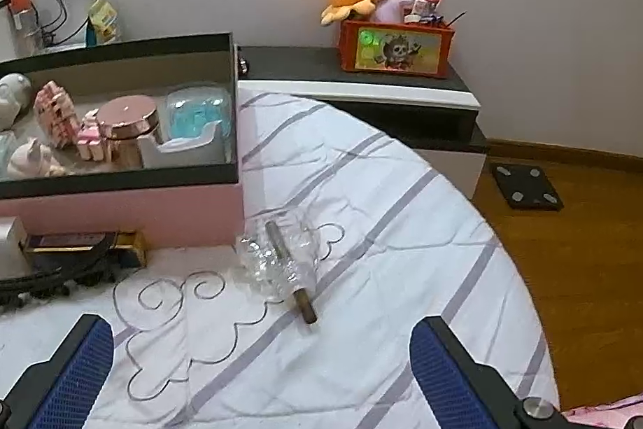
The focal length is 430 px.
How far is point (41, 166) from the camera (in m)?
0.278
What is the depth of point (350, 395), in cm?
18.5
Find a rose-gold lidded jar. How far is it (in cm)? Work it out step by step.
Position in the image: (128, 127)
Edge pixels: (103, 137), (159, 128)
Span in the image = √((159 − 103)² + (137 − 128)²) = 57 px
True span ≈ 4.0 cm
Depth = focal length × true span ÷ span in the image = 430 × 4.0 ÷ 57 = 30.2 cm
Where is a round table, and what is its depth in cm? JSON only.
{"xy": [268, 428], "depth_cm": 17.5}
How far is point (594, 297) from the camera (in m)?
1.015
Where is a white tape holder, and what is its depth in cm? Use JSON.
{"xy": [184, 148], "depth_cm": 25.5}
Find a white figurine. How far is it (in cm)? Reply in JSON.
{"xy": [0, 97], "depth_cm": 35.7}
